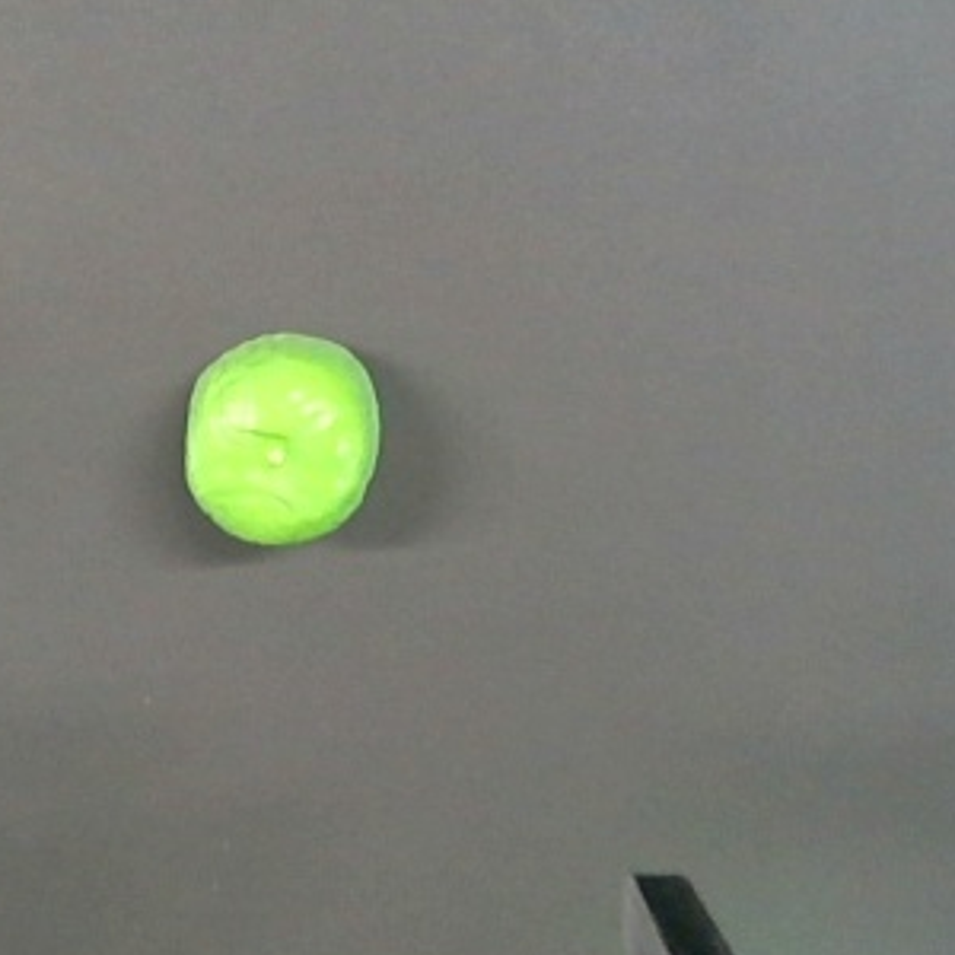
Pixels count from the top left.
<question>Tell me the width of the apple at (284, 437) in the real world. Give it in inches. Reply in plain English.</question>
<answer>Width-wise, the apple at (284, 437) comes in at 2.6 inches.</answer>
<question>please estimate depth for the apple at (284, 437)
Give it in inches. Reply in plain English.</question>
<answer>From the lens, the apple at (284, 437) is about 16.3 inches away.</answer>
